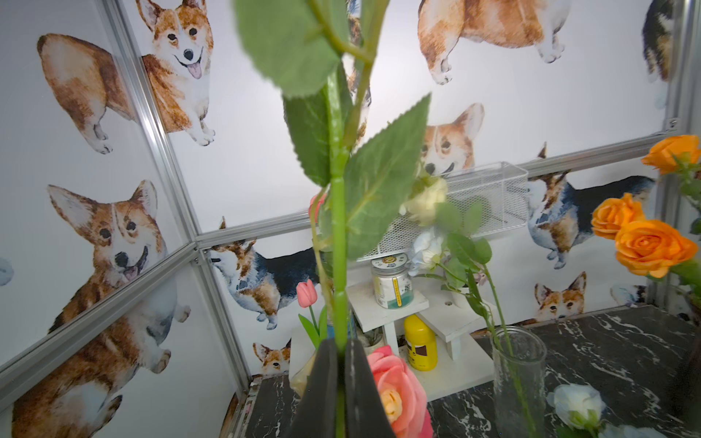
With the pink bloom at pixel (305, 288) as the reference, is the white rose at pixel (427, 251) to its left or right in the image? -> Right
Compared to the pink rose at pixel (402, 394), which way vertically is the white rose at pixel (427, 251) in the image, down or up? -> Up
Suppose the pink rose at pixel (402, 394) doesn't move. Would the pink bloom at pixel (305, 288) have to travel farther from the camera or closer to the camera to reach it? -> Closer
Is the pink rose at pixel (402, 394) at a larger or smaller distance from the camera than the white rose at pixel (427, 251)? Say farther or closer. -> Closer
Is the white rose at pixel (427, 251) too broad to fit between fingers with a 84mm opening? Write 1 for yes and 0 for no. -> 0
